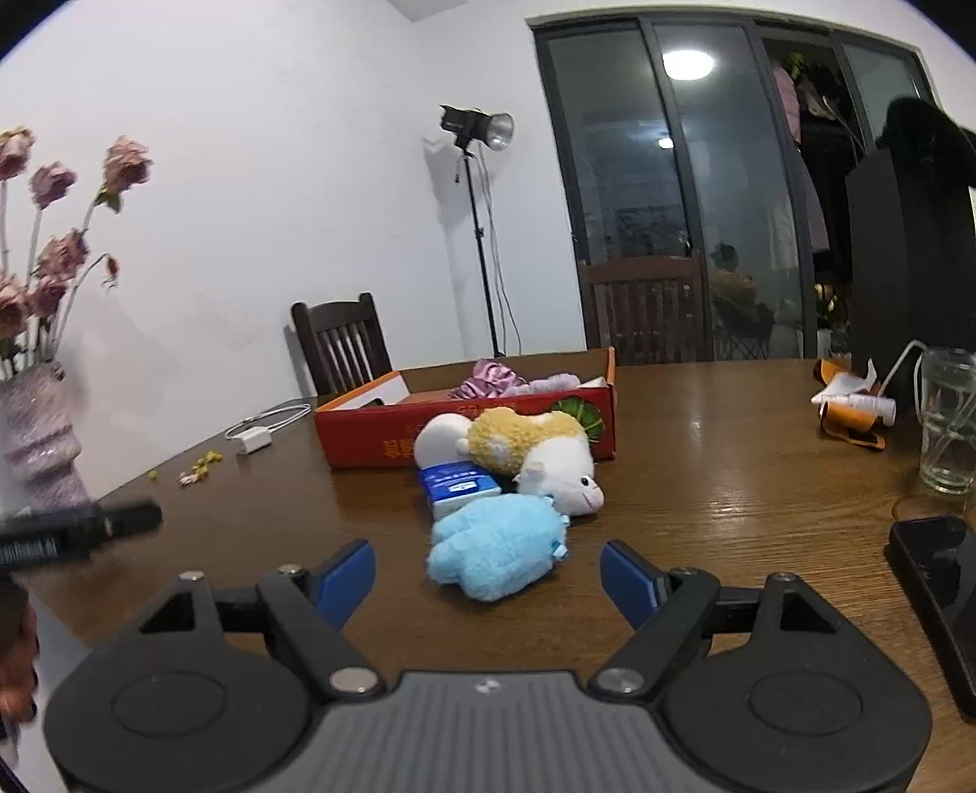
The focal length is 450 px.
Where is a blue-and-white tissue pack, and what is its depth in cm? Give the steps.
Location: (458, 482)
Opposite edges: (426, 496), (491, 476)
Span in pixels = √((491 - 426)² + (496 - 476)²) = 68 px
Real span ≈ 5.4 cm
Distance = focal length × real span / span in pixels = 450 × 5.4 / 68 = 35.7 cm
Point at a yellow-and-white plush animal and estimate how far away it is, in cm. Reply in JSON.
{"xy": [537, 446], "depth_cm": 35.2}
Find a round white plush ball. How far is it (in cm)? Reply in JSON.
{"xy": [440, 437], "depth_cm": 40.8}
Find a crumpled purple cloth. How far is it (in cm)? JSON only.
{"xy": [491, 376], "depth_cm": 59.5}
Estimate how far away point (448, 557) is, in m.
0.261
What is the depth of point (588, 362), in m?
0.606
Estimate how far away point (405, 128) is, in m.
1.644
